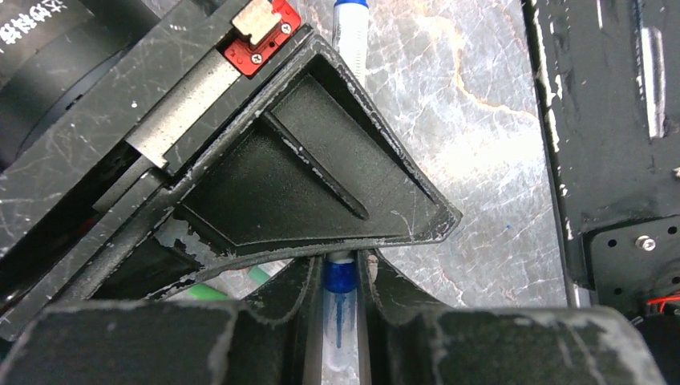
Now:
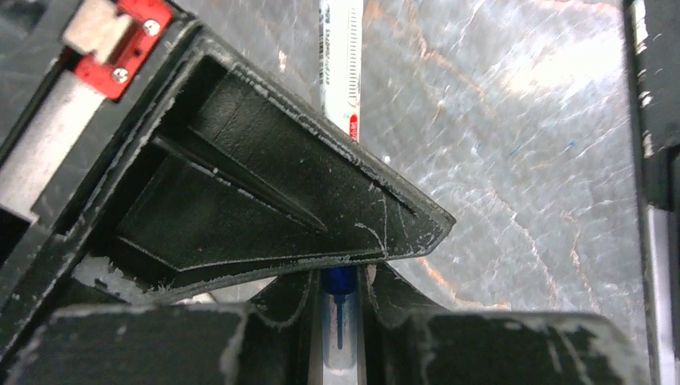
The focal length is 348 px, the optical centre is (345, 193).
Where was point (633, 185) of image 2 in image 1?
[559, 266]
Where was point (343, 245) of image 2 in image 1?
moved
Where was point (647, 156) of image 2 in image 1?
[568, 239]
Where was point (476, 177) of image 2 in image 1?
[425, 256]
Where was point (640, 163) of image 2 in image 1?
[563, 245]
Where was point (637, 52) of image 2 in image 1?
[553, 152]
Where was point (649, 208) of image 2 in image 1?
[575, 288]
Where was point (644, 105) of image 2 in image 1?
[562, 196]
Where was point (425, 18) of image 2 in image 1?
[380, 107]
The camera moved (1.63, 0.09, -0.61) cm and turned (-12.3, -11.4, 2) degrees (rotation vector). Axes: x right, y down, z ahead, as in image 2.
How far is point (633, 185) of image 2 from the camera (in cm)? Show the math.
Match in image 1: (559, 266)
Lens distortion: small
Corrected for the turn = (559, 266) rotated by (12.3, 11.4, -2) degrees = (665, 186)
Shift in x = 665 - 633 = 32 px
Pixels from centre = 665 - 345 = 320 px
Depth = (focal length * move right - pixels from centre * move ahead) / shift = (348 * 1.63 - 320 * (-0.61)) / 32 = (567.24 - (-195.2)) / 32 = 762.44 / 32 = 23.8 cm
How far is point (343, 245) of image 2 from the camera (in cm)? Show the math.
Match in image 1: it moved, so can't triangulate
Estimated depth ~ 10.1 cm
